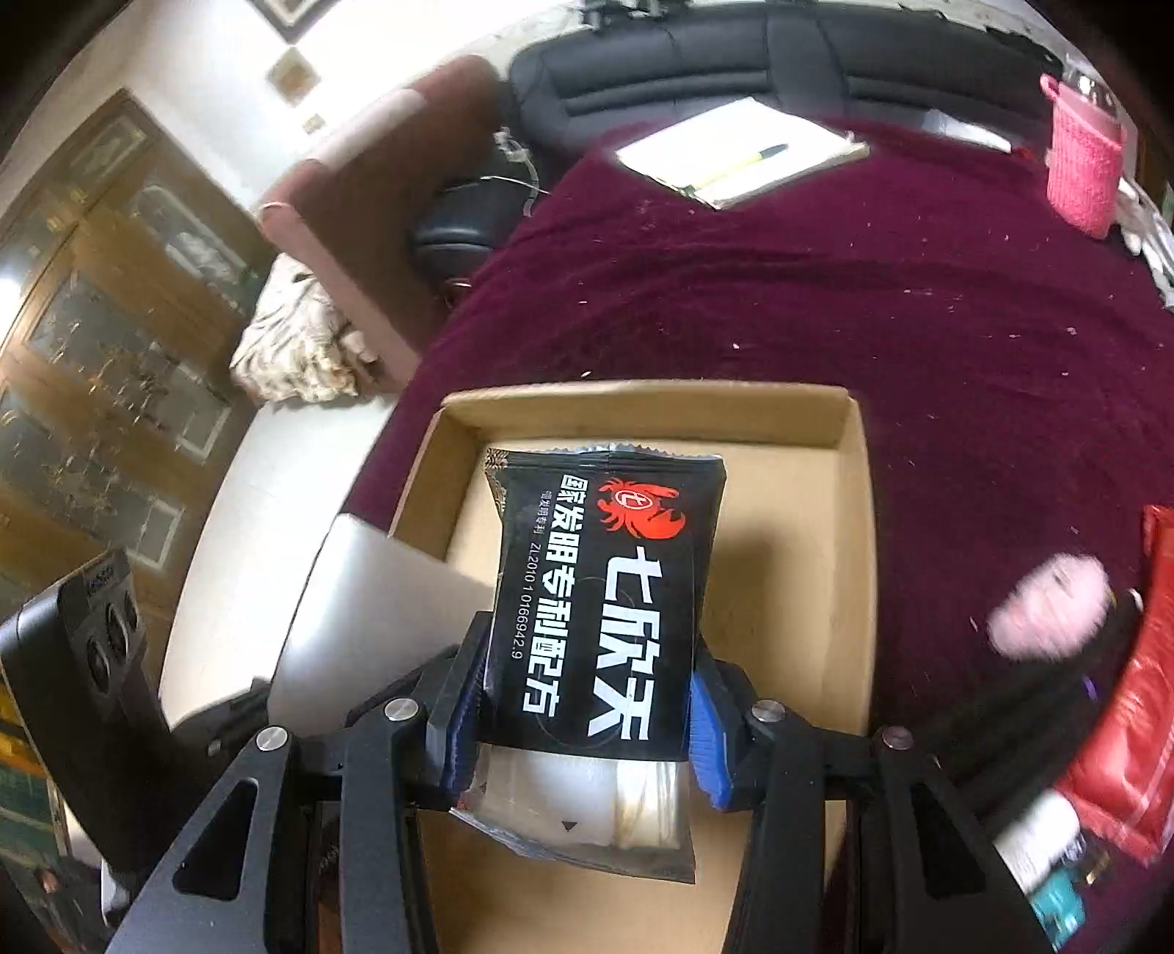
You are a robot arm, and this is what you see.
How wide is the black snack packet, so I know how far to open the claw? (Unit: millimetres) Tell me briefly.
Roughly 48 mm.

